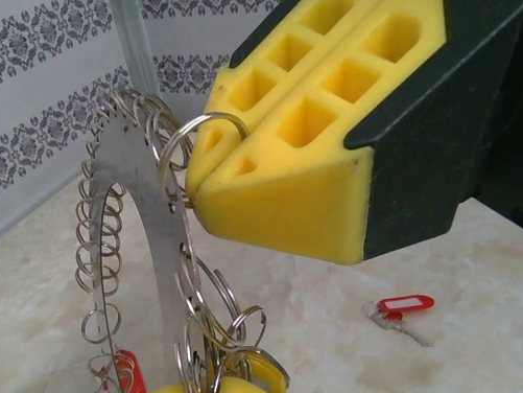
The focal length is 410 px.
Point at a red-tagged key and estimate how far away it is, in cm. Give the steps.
Location: (417, 302)
Edges: (379, 307), (433, 300)
Size in the image = sqrt((433 - 379)^2 + (307 - 300)^2) = 54 px
Physical size ≈ 4.8 cm
Distance from the camera = focal length * physical size / size in the image = 410 * 4.8 / 54 = 36.4 cm
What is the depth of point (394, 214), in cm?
9.2
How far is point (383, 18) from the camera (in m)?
0.08
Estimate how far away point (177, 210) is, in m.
0.10
